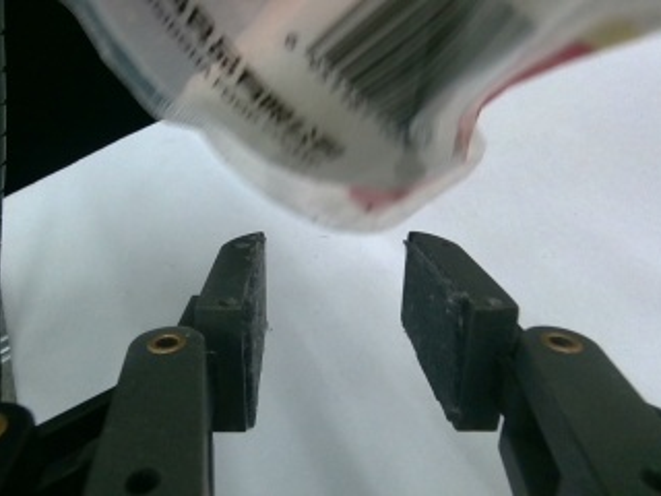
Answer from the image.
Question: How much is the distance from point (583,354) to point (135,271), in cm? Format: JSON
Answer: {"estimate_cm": 21.9}

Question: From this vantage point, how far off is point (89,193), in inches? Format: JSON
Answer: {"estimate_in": 11.3}

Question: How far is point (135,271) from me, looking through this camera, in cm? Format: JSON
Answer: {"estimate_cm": 23.5}

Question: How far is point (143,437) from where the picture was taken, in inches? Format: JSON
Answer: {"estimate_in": 2.0}

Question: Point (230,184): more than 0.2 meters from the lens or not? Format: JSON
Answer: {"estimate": true}

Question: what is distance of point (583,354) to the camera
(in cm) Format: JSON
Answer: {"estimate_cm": 6.8}

